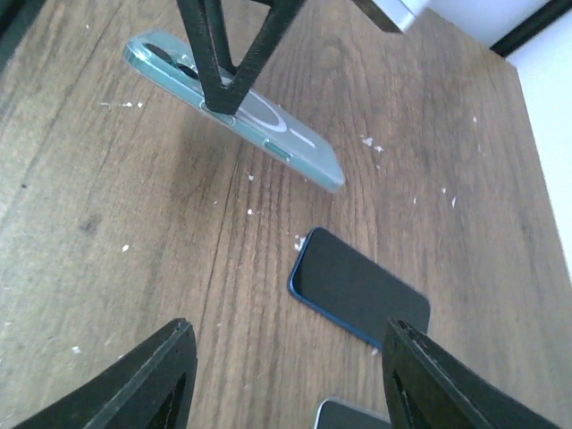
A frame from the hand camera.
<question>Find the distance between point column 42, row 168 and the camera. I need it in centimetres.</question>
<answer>Roughly 23.8 cm.</answer>
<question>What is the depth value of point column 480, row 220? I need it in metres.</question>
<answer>Roughly 0.451 m.</answer>
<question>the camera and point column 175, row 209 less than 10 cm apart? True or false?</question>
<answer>False.</answer>
